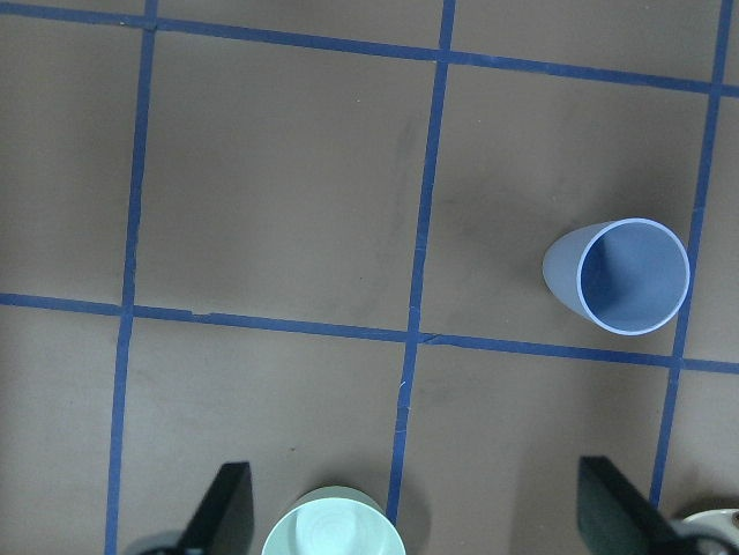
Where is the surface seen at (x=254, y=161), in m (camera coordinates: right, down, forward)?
(-0.097, -0.098, 0.446)

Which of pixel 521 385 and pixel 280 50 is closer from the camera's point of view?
pixel 280 50

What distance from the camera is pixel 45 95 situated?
17.24 inches

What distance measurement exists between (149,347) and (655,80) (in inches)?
19.06

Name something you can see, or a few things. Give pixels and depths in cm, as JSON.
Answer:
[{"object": "mint-green bowl", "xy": [334, 526], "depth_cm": 47.6}]

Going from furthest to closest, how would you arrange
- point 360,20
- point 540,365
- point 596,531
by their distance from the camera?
point 540,365
point 360,20
point 596,531

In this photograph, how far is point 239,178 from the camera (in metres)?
0.447

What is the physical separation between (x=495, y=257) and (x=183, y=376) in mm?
288

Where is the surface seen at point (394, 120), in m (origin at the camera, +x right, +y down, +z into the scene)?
(0.019, -0.132, 0.445)

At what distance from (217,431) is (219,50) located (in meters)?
0.321

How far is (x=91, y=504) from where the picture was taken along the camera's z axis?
1.536 ft

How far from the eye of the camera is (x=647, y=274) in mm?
400

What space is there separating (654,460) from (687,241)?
198 millimetres

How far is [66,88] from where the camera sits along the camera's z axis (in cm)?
43.8

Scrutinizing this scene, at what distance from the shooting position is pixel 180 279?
1.490 feet

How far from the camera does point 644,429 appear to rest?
0.477 meters

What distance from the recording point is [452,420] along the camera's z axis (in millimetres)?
471
